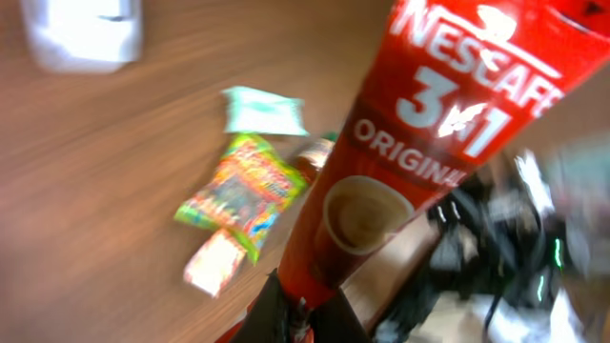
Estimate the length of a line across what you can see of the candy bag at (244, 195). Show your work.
Real size ≈ 11.1 cm
Edges: (214, 176), (277, 216)
Size in pixels = √((277 − 214)² + (216 − 176)²) = 75 px
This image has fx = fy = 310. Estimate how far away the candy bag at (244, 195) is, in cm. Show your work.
Distance from the camera = focal length × real size ÷ size in pixels = 310 × 11.1 ÷ 75 = 45.9 cm
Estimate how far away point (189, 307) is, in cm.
41.7
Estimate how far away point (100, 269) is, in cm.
38.0
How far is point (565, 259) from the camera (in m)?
0.41
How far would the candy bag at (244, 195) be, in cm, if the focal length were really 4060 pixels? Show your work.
Distance from the camera = focal length × real size ÷ size in pixels = 4060 × 11.1 ÷ 75 = 600.9 cm
